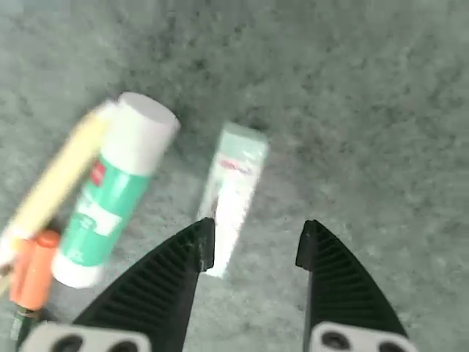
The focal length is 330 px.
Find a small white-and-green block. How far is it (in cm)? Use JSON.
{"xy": [232, 192], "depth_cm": 13.2}
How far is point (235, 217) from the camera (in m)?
0.136
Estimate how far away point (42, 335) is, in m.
0.071
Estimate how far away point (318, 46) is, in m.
0.114
